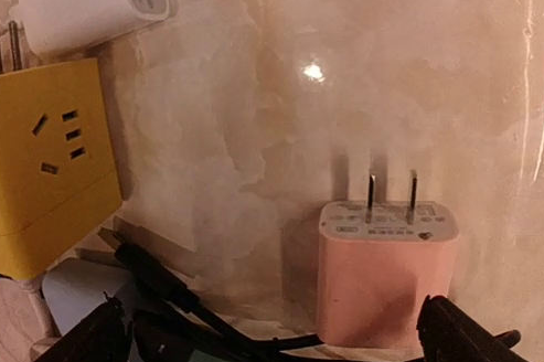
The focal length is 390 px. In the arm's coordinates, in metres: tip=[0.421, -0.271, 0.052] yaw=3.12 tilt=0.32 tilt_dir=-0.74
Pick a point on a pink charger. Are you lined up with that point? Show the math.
Pink charger: at (387, 254)
Going straight down, the gripper lands at: (300, 242)
Gap right in the picture ≈ 0.029 m
Gap up in the picture ≈ 0.013 m (measured in the arm's xy plane; from this camera angle, the point appears below the landing spot)
Picture right, in the arm's axes = (cos(yaw), sin(yaw)) = (cos(3.12), sin(3.12)) = (-1.000, 0.022)
Picture up, in the arm's axes = (-sin(yaw), cos(yaw)) = (-0.022, -1.000)
Move = gap right * picture right + gap up * picture up = 0.029 * (-1.000, 0.022) + 0.013 * (-0.022, -1.000) = (-0.029, -0.012) m
Goal = tip + move = (0.421, -0.271) + (-0.029, -0.012) = (0.392, -0.283) m
Distance to move = sqrt((-0.029)^2 + (-0.012)^2) = 0.031 m
Lined up (within 0.02 m)? 0.031 >= 0.02, so no
